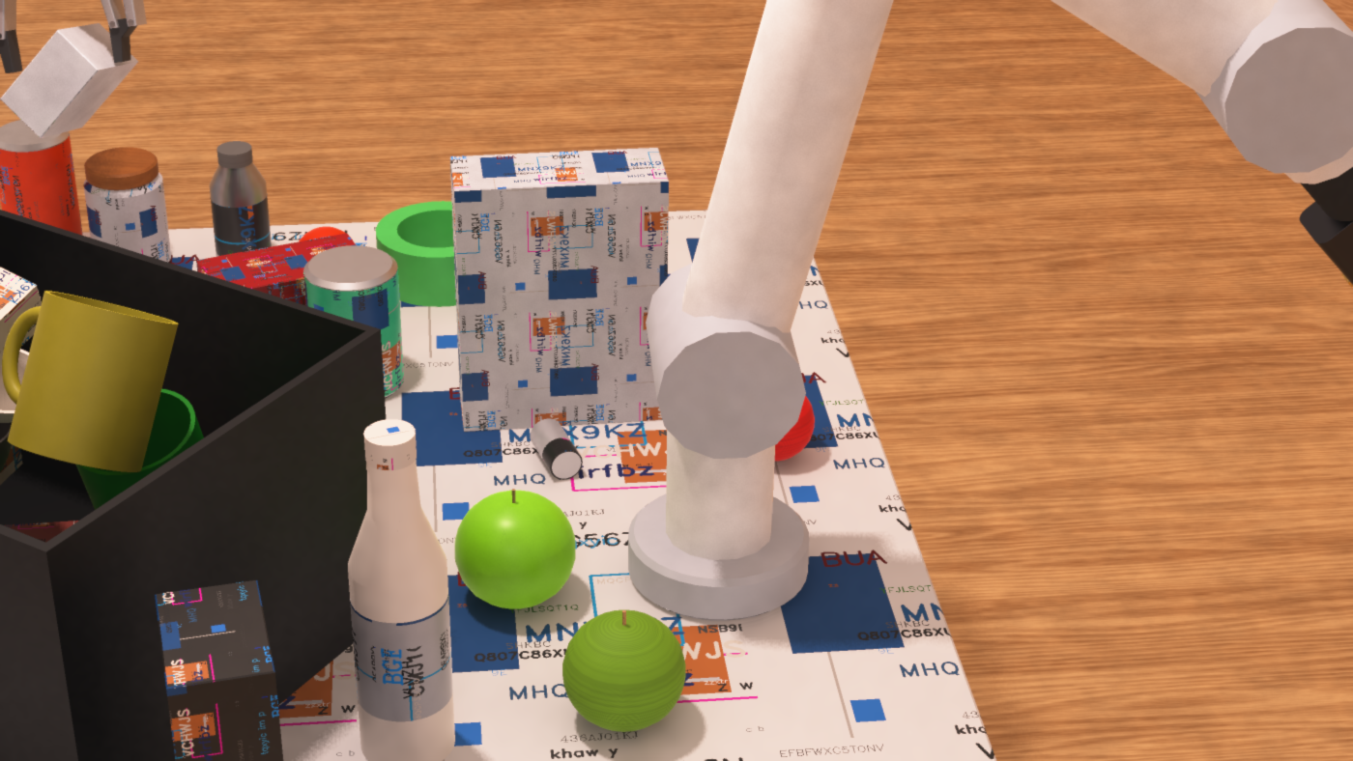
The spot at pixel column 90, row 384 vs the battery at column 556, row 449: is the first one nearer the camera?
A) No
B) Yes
B) Yes
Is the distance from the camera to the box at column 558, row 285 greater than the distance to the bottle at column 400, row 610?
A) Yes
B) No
A) Yes
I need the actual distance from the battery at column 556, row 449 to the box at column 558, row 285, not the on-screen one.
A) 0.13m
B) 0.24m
A) 0.13m
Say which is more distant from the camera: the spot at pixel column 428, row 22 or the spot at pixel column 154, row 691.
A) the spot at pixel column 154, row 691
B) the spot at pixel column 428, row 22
B) the spot at pixel column 428, row 22
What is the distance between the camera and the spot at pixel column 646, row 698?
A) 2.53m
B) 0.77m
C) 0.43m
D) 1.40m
D) 1.40m
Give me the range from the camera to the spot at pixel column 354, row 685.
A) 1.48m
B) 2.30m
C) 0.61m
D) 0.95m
A) 1.48m
